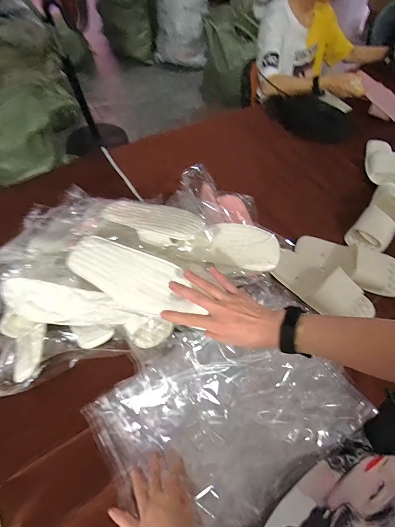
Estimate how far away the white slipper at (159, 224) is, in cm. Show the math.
Opposite edges: (101, 215), (204, 230)
Actual span across the view ≈ 21.1 cm
Span in pixels = √((204 − 101)² + (230 − 215)²) = 104 px
Focal length ≈ 290 px
Depth = focal length × actual span ÷ span in pixels = 290 × 21.1 ÷ 104 = 58.8 cm
